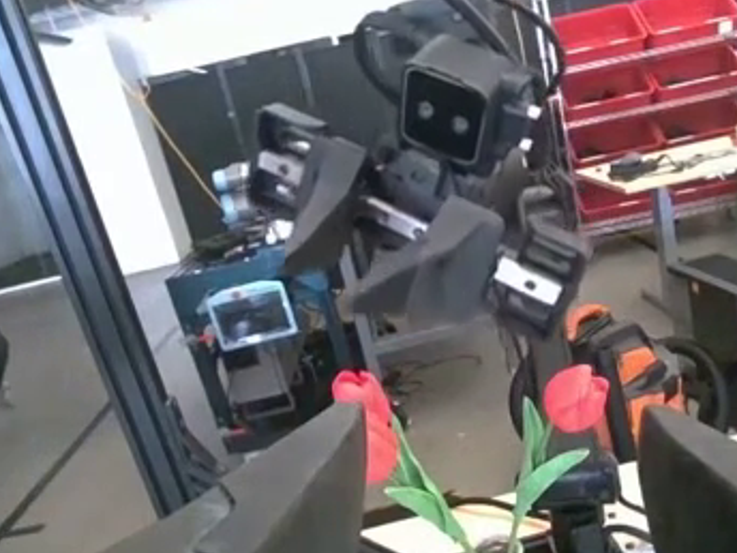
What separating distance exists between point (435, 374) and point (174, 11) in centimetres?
289.2

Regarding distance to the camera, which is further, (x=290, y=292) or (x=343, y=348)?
(x=343, y=348)

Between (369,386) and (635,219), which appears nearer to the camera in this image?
(369,386)

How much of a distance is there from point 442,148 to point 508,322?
3.59 inches

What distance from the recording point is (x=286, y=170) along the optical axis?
1.221 ft

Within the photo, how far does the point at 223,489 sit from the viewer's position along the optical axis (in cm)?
7.3

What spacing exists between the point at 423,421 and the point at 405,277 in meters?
2.57

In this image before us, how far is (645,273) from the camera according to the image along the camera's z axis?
3561mm

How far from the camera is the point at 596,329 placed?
6.222ft

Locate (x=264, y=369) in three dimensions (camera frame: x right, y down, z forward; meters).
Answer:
(-0.407, 0.376, 2.826)

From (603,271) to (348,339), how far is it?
167.1 centimetres

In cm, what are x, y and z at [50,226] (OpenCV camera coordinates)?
(-24.6, -3.8, 57.0)

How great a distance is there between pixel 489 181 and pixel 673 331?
96.95 inches

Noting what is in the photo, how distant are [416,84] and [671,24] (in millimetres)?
3828

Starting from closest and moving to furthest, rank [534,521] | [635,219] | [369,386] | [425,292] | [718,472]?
[718,472] < [425,292] < [369,386] < [534,521] < [635,219]

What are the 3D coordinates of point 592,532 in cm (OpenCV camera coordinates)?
(22.4, 25.6, 66.2)

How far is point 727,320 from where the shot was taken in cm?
210.9

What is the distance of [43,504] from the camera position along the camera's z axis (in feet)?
9.68

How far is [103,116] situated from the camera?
441.0cm

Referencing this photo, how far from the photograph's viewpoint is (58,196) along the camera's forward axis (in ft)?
1.86

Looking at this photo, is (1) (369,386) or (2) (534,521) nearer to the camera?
(1) (369,386)

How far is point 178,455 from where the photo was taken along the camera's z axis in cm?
61.4

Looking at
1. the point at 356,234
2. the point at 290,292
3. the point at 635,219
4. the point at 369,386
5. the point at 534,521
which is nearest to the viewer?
the point at 356,234
